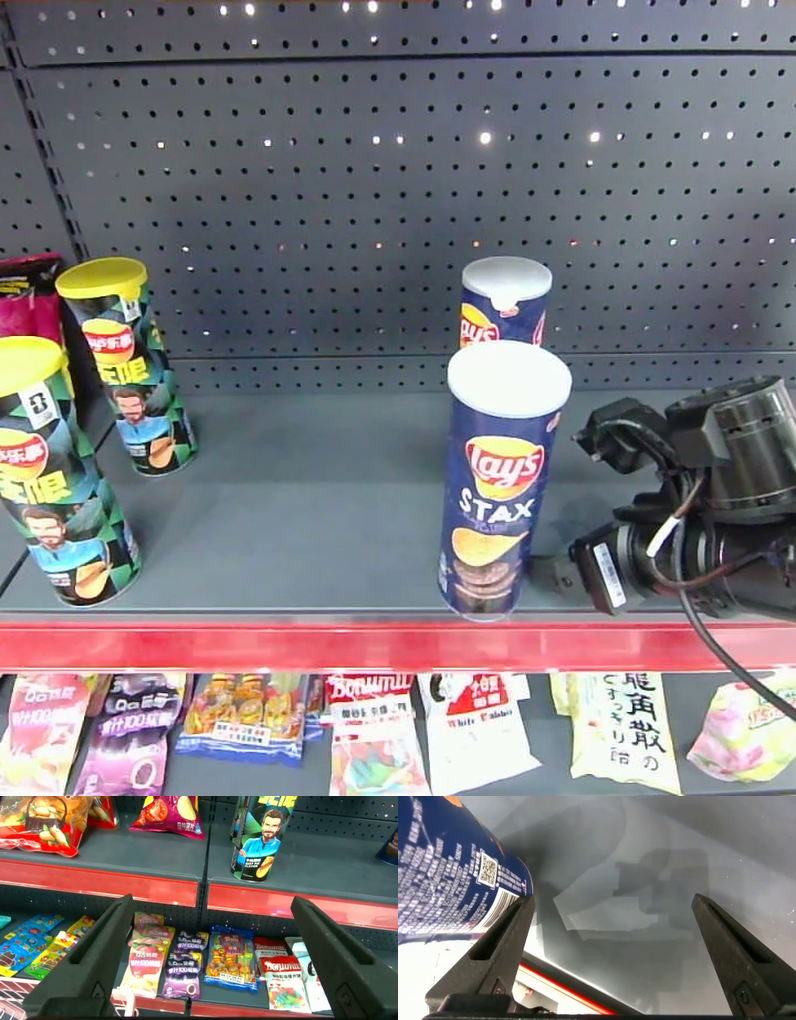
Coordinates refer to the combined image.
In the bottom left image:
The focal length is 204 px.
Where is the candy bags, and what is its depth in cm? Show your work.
Position in the image: (230, 958)
Edge pixels: (208, 955), (255, 962)
Apparent size = √((255 - 208)² + (962 - 955)²) = 48 px
Actual size ≈ 15.7 cm
Distance from the camera = focal length · actual size / apparent size = 204 · 15.7 / 48 = 66.7 cm
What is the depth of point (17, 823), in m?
0.336
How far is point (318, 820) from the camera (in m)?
0.524
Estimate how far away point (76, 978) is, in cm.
6.9
